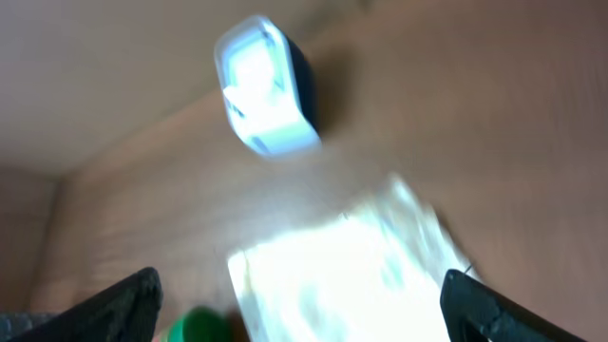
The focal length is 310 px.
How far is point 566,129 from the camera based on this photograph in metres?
0.231

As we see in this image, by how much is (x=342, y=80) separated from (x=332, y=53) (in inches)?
1.82

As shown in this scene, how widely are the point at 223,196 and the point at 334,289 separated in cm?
20.8

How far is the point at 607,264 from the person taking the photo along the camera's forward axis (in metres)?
0.200

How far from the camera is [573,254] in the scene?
0.690 feet

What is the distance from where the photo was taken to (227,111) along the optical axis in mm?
481

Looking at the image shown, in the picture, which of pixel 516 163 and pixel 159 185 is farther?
pixel 159 185

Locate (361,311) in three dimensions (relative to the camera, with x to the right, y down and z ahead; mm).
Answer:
(55, 129, 280)

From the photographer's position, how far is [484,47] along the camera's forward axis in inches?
11.15

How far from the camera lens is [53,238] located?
0.741 meters

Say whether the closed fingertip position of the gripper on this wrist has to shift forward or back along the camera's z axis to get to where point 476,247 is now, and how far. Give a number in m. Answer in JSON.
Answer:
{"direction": "forward", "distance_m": 0.149}

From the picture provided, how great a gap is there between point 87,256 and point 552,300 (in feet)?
2.396

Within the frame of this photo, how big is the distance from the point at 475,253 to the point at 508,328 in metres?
0.203

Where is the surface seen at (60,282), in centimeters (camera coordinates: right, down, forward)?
(-51.5, 24.1, 65.2)

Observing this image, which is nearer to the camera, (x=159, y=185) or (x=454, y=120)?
(x=454, y=120)

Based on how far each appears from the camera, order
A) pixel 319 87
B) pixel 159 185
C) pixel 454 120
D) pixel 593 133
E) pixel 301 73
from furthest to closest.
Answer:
pixel 159 185 → pixel 319 87 → pixel 301 73 → pixel 454 120 → pixel 593 133

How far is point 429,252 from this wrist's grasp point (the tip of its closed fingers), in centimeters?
20.3

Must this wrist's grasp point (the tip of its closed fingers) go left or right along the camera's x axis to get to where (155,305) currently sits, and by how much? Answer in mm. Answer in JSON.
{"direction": "left", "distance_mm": 44}

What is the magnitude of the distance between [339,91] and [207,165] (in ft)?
0.763

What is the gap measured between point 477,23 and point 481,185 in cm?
16.1

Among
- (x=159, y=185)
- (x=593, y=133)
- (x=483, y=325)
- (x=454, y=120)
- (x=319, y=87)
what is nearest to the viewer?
(x=483, y=325)

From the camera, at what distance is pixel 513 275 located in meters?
0.225

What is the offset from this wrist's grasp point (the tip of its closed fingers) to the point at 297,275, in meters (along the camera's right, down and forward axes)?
(-0.003, 0.078, 0.234)

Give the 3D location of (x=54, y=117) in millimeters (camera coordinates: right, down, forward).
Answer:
(-467, -100, 577)

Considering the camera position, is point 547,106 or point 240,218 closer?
point 547,106

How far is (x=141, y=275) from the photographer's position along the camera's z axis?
85 millimetres

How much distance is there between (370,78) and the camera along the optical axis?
0.346 m
